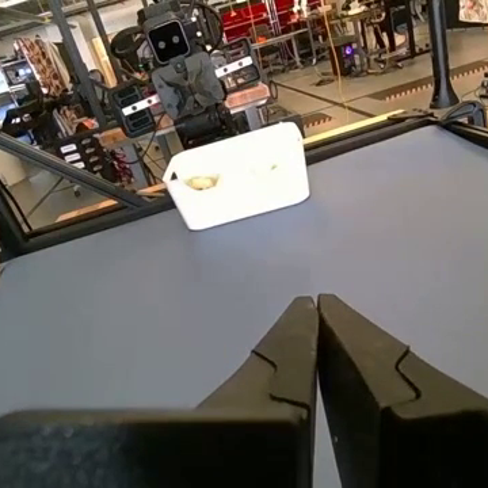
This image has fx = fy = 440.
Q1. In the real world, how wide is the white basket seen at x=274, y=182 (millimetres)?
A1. ~182 mm

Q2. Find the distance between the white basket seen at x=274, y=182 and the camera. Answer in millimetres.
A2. ~590 mm

